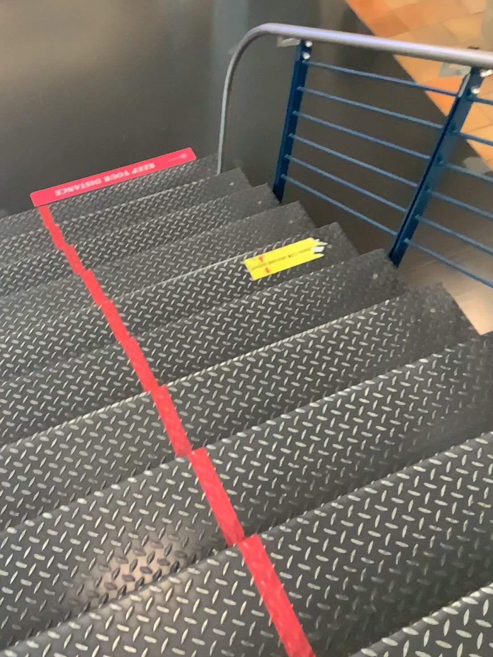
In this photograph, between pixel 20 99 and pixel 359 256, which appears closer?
pixel 359 256

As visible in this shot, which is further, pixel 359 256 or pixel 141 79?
pixel 141 79

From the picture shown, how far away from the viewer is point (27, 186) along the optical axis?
405cm

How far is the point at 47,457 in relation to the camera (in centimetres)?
200

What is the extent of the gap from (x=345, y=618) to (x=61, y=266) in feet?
6.83

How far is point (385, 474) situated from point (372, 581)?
0.27 m

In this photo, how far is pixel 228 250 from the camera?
3.03m

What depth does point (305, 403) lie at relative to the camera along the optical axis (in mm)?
2028

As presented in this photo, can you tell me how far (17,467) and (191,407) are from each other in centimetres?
51

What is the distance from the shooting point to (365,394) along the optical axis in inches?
79.2

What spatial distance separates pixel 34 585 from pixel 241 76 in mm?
3647

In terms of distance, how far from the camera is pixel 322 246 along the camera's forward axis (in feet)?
9.50

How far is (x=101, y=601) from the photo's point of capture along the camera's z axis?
5.07 feet

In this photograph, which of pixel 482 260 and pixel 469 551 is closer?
pixel 469 551

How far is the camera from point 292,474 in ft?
6.01

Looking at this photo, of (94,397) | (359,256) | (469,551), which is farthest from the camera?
(359,256)

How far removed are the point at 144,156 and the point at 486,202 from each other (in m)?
2.02

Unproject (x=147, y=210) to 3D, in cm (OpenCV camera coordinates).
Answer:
(-49, -60, 353)

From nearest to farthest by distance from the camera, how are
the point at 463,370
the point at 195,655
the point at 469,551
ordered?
the point at 195,655 < the point at 469,551 < the point at 463,370

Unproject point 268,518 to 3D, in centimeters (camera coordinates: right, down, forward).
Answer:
(5, 45, 172)

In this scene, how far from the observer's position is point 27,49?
4.66 metres

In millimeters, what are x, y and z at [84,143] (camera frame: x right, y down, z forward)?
(-990, -1133, 4253)

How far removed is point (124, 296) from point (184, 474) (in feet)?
3.51
